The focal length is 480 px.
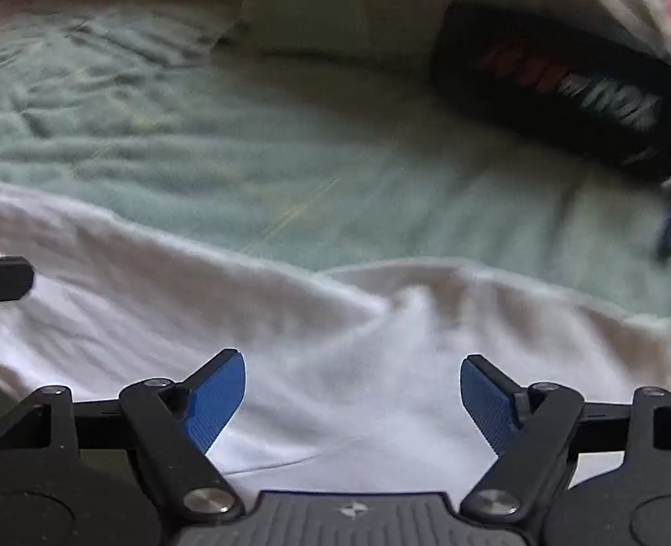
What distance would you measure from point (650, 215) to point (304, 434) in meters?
0.26

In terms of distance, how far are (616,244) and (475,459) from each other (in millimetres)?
168

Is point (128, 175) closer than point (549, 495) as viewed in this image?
No

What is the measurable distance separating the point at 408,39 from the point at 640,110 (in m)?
0.20

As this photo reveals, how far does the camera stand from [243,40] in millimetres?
438

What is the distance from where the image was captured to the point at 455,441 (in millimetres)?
180

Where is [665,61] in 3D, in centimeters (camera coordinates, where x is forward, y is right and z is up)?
(26.9, 24.1, 15.2)

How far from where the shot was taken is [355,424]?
186 millimetres

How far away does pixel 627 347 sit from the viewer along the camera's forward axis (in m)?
0.20

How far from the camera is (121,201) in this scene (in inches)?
11.23

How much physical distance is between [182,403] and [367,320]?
0.13 m

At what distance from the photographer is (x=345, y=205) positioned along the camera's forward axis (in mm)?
284

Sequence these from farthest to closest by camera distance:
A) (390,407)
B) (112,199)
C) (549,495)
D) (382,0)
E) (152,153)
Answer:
(382,0) → (152,153) → (112,199) → (390,407) → (549,495)

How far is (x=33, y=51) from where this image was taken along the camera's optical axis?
0.47 metres

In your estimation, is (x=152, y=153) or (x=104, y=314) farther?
(x=152, y=153)

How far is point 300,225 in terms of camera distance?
0.891 ft

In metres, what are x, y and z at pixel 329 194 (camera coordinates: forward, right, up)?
(0.290, -0.004, 0.047)

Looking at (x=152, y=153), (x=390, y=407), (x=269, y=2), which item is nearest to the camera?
(x=390, y=407)

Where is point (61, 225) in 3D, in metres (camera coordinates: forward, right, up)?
(0.266, -0.170, 0.028)

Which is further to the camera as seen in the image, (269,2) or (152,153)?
(269,2)

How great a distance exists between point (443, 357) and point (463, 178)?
0.460ft

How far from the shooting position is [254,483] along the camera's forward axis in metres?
0.16

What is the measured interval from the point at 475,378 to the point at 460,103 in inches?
10.87
